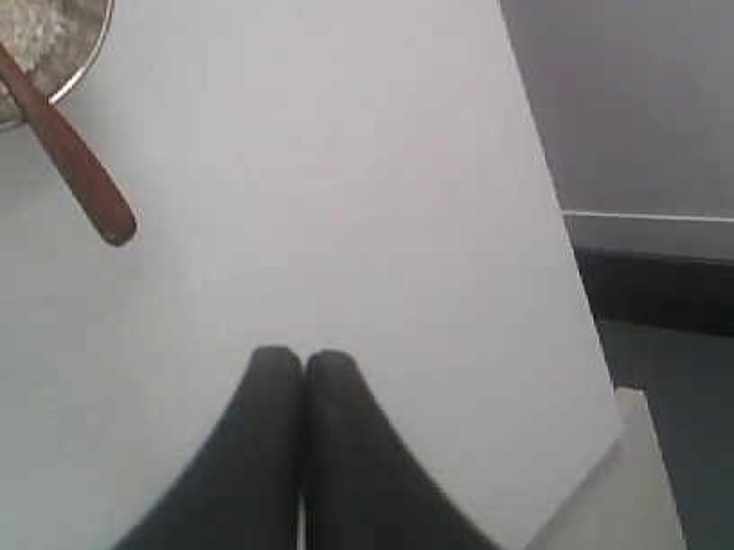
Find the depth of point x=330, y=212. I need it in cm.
Roughly 53.0 centimetres
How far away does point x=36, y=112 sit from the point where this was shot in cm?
Roughly 32.8 centimetres
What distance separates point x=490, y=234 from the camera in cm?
Roughly 62.9 centimetres
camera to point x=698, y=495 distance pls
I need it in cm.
Roughly 105.3 centimetres
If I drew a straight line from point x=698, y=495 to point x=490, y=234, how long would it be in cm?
Roughly 57.9 centimetres
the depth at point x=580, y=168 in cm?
Roughly 116.3 centimetres
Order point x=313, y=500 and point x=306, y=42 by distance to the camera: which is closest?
Point x=313, y=500
